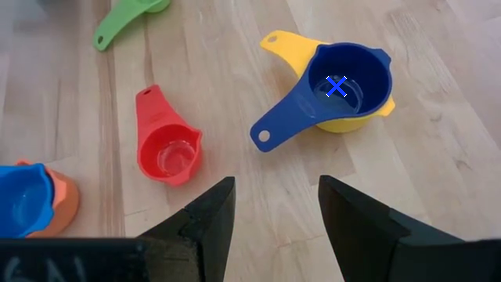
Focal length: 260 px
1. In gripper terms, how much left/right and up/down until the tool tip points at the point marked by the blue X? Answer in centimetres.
Move the gripper 7.6 centimeters to the right and 1.8 centimeters up.
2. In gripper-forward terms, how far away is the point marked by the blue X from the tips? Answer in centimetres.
16.9 centimeters ahead.
